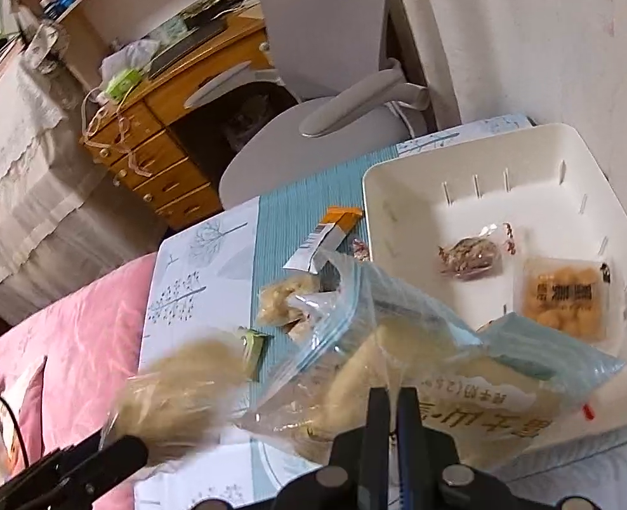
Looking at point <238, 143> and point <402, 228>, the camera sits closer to point <402, 228>.
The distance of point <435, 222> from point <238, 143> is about 54.3 inches.
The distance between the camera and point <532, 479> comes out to 10.2 inches.
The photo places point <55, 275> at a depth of 66.5 inches.
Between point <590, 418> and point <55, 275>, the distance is 84.2 inches.
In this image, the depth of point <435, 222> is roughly 17.8 inches.
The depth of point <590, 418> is 9.9 inches.
